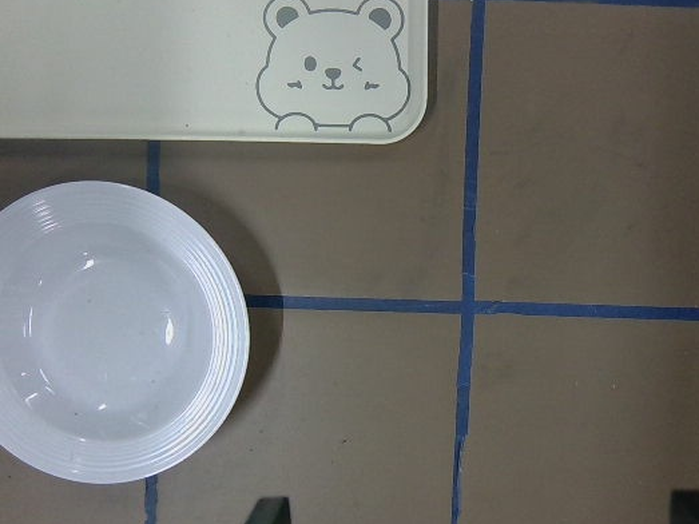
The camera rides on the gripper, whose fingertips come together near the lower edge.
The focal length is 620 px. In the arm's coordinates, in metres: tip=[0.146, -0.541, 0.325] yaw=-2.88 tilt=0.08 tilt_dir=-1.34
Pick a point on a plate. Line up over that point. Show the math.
Plate: at (114, 332)
Going straight down, the gripper lands at: (446, 351)
Gap right in the picture ≈ -0.258 m
Gap up in the picture ≈ 0.020 m
Picture right, in the arm's axes = (cos(yaw), sin(yaw)) = (cos(-2.88), sin(-2.88)) = (-0.966, -0.259)
Picture up, in the arm's axes = (-sin(yaw), cos(yaw)) = (0.259, -0.966)
Move = gap right × picture right + gap up × picture up = -0.258 × (-0.966, -0.259) + 0.020 × (0.259, -0.966) = (0.254, 0.048) m
New position = tip + move = (0.146, -0.541) + (0.254, 0.048) = (0.400, -0.493) m
Distance to move = √(0.254² + 0.048²) = 0.258 m
Lined up before the move (within 0.02 m)? 0.258 ≥ 0.02, so no
